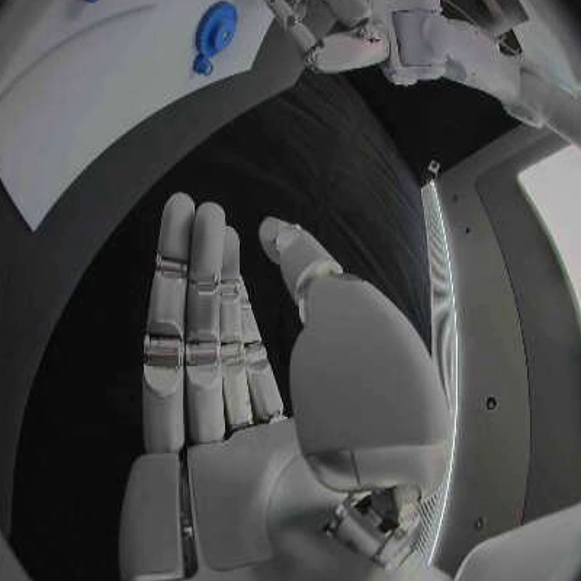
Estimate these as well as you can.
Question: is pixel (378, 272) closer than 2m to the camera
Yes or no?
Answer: Yes.

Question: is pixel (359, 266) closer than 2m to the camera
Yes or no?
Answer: Yes.

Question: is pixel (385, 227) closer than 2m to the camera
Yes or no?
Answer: Yes.

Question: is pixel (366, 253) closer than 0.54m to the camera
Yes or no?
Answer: No.

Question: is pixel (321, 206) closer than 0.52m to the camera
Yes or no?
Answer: No.

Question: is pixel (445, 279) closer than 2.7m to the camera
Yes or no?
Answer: Yes.

